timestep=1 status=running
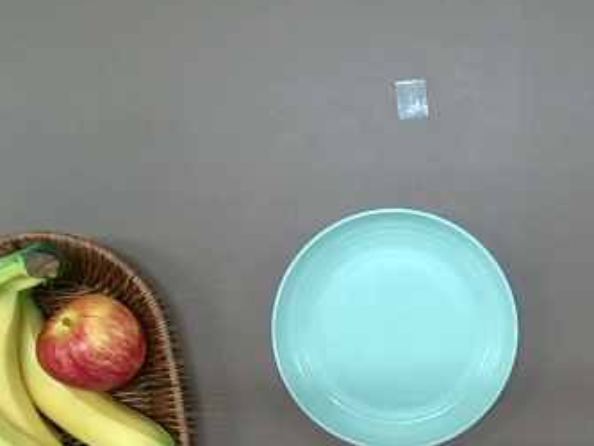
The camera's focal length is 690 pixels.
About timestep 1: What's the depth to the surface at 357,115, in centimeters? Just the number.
57.4
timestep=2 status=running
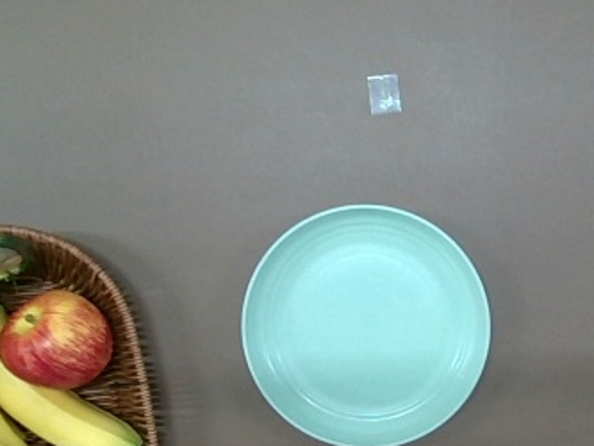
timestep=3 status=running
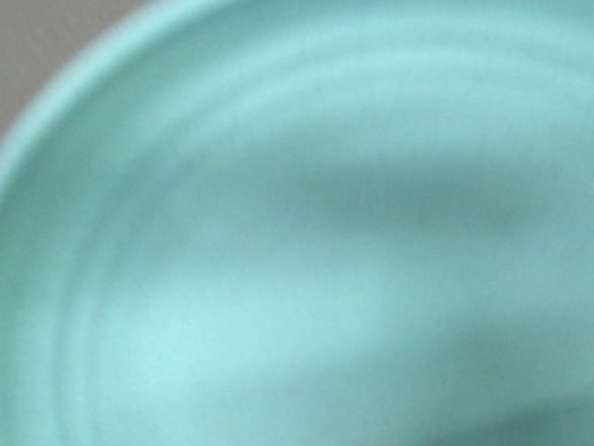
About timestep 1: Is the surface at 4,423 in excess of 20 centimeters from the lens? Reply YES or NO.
YES.
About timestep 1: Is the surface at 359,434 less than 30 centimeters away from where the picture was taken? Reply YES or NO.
NO.
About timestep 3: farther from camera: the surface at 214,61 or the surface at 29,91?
surface at 29,91
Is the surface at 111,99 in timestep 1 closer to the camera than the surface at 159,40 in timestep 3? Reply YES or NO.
NO.
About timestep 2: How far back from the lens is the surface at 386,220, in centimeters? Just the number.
54.9
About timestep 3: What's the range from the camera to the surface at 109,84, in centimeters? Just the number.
12.7
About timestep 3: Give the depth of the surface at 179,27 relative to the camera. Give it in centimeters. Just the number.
12.2
